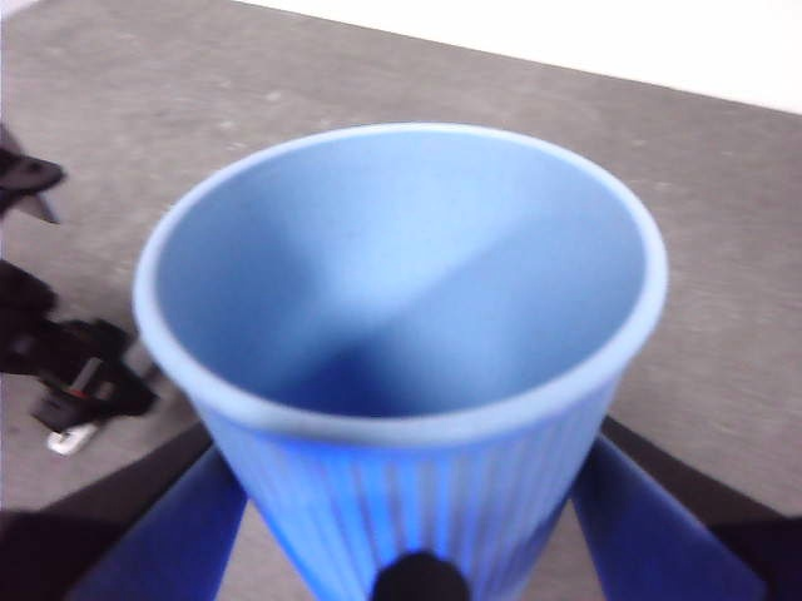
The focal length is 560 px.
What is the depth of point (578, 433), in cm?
7.1
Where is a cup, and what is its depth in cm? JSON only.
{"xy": [399, 313], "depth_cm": 13.4}
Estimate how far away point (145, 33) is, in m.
0.742
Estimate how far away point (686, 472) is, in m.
0.096
